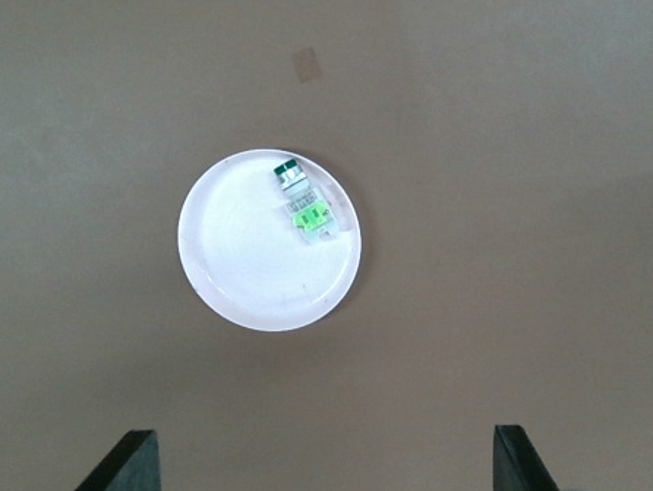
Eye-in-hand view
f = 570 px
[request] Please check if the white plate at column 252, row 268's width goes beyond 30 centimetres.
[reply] No.
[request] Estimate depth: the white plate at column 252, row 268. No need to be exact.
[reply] 58 centimetres.
